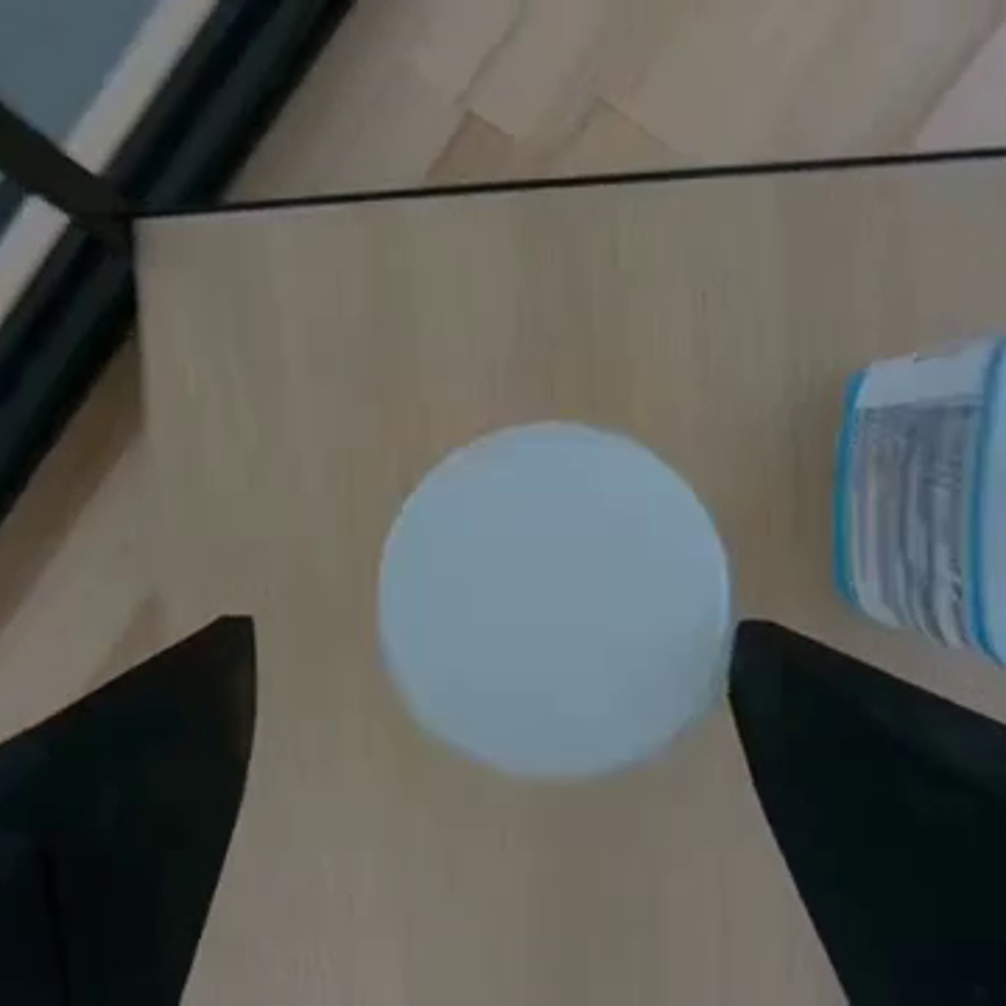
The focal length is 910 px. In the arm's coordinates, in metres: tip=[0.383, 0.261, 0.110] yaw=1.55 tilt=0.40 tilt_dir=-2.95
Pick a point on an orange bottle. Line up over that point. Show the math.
Orange bottle: at (551, 593)
Where the gripper would land: (514, 666)
Error right in the picture ≈ 0.005 m
Error up in the picture ≈ 0.009 m
Picture right, in the arm's axes = (cos(yaw), sin(yaw)) = (cos(1.55), sin(1.55)) = (0.021, 1.000)
Picture up, in the arm's axes = (-sin(yaw), cos(yaw)) = (-1.000, 0.021)
Move = error right × picture right + error up × picture up = 0.005 × (0.021, 1.000) + 0.009 × (-1.000, 0.021) = (-0.009, 0.005) m
Goal = tip + move = (0.383, 0.261) + (-0.009, 0.005) = (0.374, 0.266) m
Length of the move = √((-0.009)² + 0.005²) = 0.010 m
Lined up already (within 0.02 m)? 0.010 < 0.02, so yes
